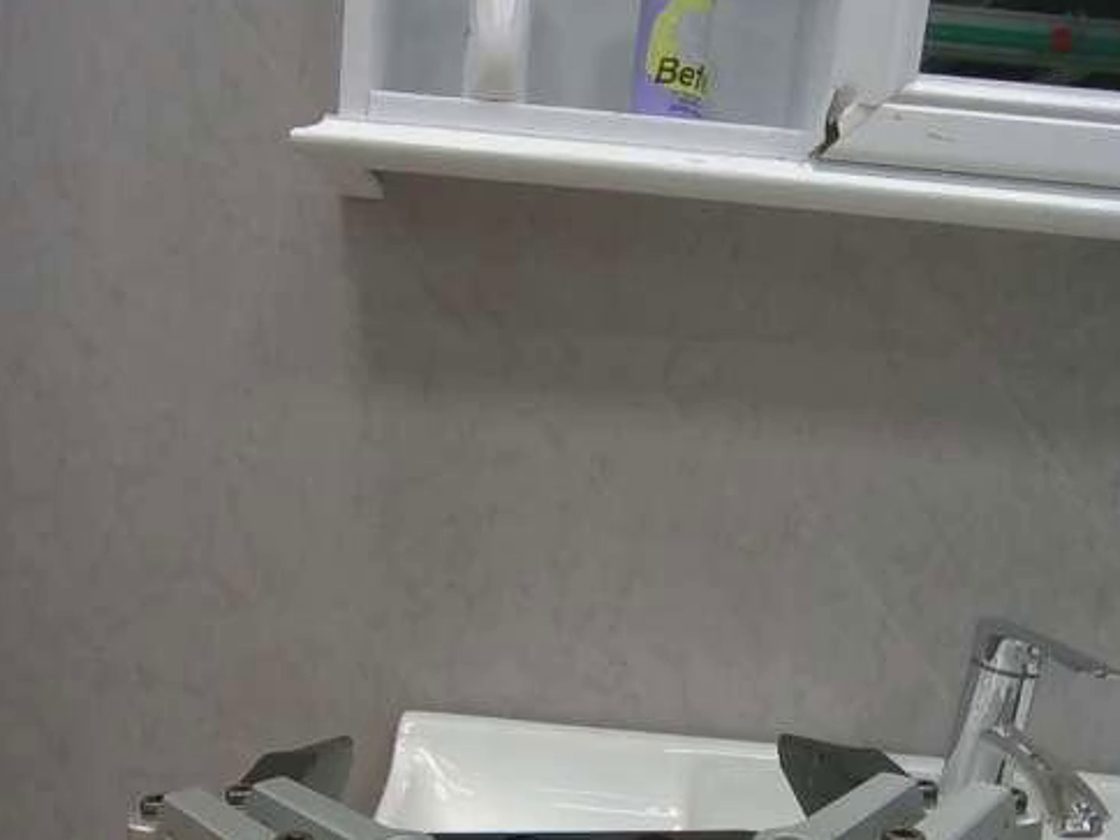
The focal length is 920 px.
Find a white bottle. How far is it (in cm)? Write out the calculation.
Pixel: (498, 28)
Edges: (467, 37), (525, 40)
Apparent size = sqrt((525 - 467)^2 + (40 - 37)^2) = 58 px
True size ≈ 3.3 cm
Distance = focal length * true size / apparent size = 920 * 3.3 / 58 = 52.3 cm
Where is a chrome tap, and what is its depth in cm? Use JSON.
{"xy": [1014, 718], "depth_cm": 57.5}
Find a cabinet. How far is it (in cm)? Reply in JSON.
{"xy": [586, 160], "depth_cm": 50.0}
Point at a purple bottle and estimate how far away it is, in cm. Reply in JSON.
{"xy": [683, 33], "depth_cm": 52.4}
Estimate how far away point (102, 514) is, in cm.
66.3
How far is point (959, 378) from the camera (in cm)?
63.2
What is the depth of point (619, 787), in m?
0.645
